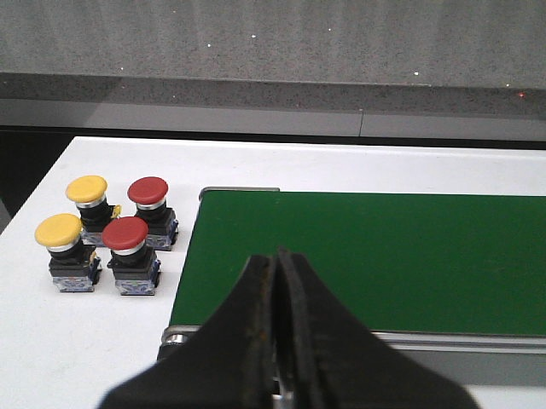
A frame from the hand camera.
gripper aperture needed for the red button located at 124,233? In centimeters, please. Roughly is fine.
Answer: 4 centimeters.
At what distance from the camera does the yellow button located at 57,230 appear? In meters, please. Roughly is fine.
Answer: 0.36 meters.
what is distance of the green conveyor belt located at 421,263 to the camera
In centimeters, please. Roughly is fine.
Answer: 34 centimeters.
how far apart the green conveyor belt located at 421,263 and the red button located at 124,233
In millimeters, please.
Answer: 251 millimeters.
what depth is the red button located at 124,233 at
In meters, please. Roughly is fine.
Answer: 0.36 meters.
